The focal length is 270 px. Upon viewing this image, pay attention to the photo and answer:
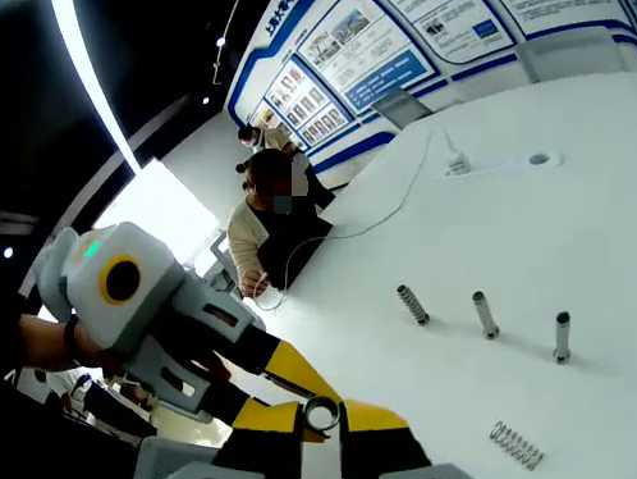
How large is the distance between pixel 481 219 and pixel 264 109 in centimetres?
408.7

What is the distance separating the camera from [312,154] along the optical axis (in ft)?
12.59

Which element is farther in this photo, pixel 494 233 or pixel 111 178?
pixel 111 178

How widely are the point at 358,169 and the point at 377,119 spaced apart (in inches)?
34.29

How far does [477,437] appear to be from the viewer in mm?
141

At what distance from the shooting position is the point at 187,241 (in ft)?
13.05

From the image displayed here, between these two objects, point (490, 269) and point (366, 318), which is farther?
point (366, 318)

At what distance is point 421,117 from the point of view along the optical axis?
185.5 centimetres

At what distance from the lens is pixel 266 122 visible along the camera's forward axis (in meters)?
3.97

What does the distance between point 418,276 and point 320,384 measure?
0.880 feet

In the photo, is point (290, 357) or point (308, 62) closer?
point (290, 357)

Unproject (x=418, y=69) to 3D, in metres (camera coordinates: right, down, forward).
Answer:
(0.829, -1.481, 1.860)

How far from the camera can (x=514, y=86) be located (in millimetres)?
1359

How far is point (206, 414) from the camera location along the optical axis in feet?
0.38

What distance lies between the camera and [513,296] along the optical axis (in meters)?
0.22

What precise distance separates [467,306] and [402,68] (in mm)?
2406

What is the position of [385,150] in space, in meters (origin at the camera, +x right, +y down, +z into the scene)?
(0.265, -0.363, 1.022)

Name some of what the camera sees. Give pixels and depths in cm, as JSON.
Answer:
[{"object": "loose spring", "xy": [516, 443], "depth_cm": 11.3}]
